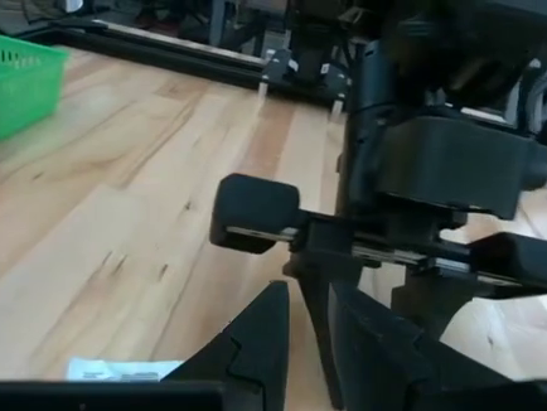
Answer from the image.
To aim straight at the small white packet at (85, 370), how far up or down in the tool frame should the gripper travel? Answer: 7.2 cm down
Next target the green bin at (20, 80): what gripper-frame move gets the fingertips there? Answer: 21.8 cm to the left, 5.9 cm up, 25.7 cm forward
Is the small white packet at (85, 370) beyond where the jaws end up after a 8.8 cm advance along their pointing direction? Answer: no
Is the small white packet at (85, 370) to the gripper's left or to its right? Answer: left
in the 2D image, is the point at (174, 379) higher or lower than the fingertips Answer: lower
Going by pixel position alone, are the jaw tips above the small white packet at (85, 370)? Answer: yes
